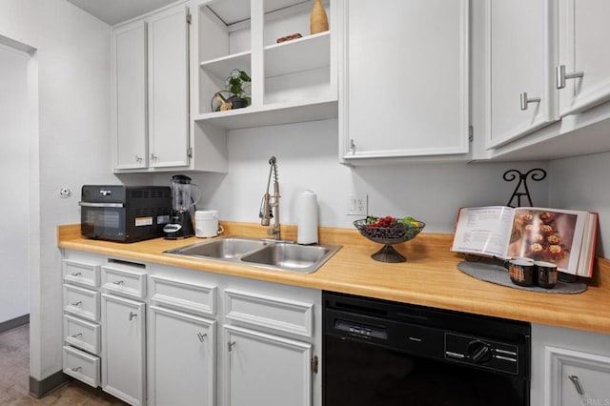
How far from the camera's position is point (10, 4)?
1.43 meters

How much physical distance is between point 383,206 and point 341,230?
0.94 feet

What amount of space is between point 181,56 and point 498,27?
5.53 feet

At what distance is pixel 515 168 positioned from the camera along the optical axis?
1240mm

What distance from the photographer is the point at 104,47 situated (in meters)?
1.88

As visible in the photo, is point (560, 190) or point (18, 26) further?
point (18, 26)

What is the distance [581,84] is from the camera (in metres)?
0.51

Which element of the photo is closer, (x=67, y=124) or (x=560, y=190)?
(x=560, y=190)

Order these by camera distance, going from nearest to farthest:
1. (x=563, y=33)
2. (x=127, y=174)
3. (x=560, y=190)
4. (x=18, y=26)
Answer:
(x=563, y=33) < (x=560, y=190) < (x=18, y=26) < (x=127, y=174)

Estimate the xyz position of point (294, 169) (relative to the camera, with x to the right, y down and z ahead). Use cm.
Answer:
(-7, -23, 169)

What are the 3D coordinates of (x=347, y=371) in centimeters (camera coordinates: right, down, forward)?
(15, 61, 91)

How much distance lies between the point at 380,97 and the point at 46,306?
232cm

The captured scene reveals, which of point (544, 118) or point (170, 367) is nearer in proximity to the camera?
point (544, 118)

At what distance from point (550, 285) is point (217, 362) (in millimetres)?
1308

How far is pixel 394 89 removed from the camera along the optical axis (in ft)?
3.67

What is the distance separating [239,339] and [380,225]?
0.80 m

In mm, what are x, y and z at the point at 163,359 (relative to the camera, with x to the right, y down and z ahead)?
(-701, 776, 1244)

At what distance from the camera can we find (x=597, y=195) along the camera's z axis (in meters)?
0.89

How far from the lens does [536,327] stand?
0.70 meters

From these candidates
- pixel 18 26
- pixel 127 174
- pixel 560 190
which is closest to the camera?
pixel 560 190

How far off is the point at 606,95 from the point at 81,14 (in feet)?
8.89

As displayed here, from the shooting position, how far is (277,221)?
1610mm

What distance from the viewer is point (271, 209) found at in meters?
1.61
